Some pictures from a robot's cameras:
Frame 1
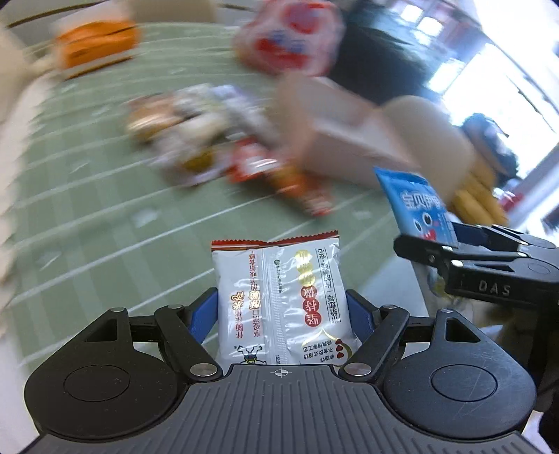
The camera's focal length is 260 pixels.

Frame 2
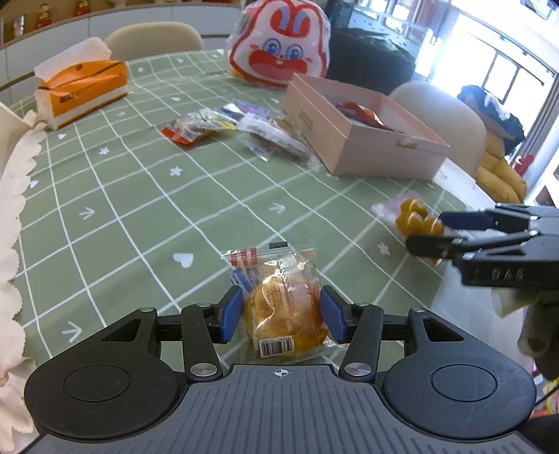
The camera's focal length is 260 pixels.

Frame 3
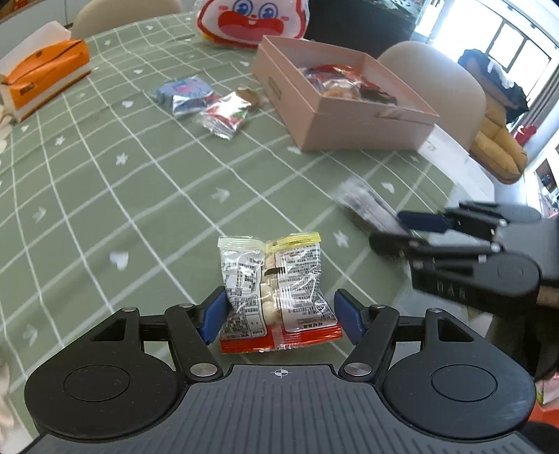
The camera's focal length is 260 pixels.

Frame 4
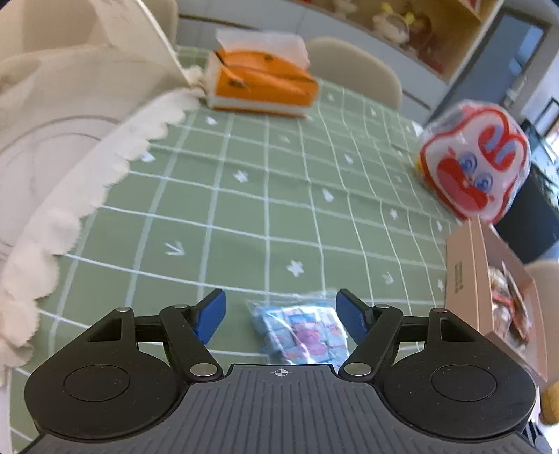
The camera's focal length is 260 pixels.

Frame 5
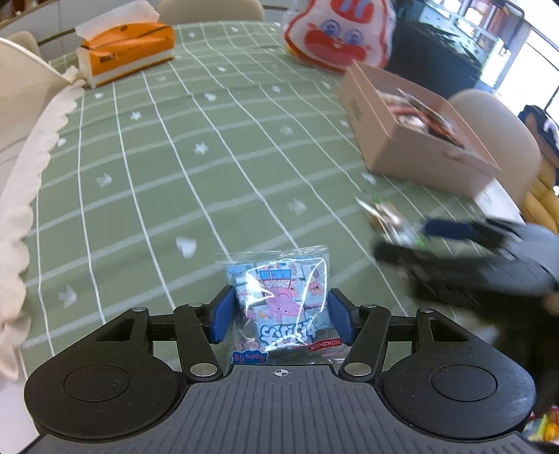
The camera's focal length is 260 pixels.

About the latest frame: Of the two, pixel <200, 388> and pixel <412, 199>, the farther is pixel <412, 199>.
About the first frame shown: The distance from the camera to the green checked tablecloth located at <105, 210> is 21 cm.
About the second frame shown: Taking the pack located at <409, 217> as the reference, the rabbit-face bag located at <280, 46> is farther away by 21 cm.
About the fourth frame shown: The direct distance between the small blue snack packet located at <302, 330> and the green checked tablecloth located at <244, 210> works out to 12 cm.
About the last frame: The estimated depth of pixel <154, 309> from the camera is 15 cm.
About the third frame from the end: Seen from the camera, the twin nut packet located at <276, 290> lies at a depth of 15 cm.
